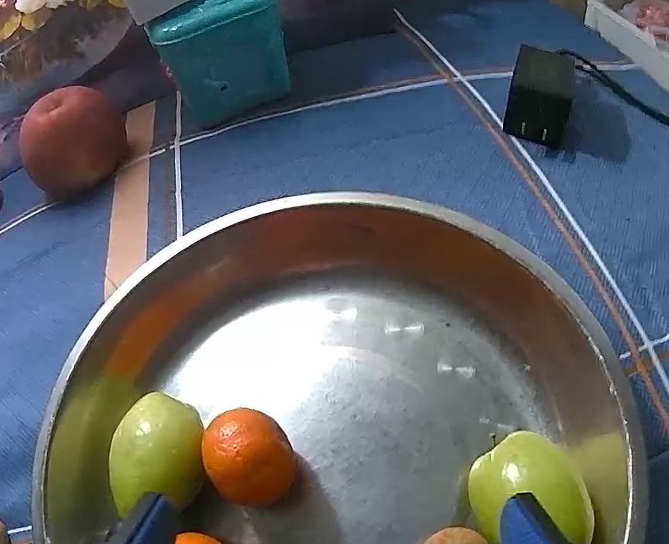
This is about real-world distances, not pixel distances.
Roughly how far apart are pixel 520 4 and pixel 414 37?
0.15 metres

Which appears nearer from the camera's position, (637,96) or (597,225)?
(597,225)

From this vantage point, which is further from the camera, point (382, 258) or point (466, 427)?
point (382, 258)

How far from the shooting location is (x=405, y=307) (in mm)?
200

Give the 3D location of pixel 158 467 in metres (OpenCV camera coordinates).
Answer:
(-0.062, 0.066, 0.141)

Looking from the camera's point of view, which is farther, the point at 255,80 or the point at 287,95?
the point at 287,95

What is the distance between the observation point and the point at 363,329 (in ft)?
0.65

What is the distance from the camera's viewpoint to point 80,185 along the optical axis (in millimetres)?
275

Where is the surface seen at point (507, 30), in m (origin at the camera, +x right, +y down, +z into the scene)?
(0.150, -0.226, 0.354)

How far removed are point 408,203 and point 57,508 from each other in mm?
193

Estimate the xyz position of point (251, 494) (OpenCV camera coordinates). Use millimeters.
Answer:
(-29, 74, 141)

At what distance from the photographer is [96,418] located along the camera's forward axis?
173mm

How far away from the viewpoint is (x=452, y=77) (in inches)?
12.09

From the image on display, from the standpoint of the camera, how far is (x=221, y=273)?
0.20m

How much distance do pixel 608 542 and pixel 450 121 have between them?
24.5 cm

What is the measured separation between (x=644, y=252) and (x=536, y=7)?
329mm

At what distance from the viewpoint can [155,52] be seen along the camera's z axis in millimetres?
321

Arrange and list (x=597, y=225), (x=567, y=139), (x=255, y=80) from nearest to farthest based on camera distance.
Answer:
(x=597, y=225) → (x=567, y=139) → (x=255, y=80)

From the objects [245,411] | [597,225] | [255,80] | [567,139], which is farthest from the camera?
[255,80]

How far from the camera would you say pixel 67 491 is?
14.9 cm

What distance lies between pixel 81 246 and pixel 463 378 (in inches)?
9.02

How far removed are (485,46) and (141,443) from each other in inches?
14.42

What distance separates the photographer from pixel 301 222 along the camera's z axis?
0.669 ft
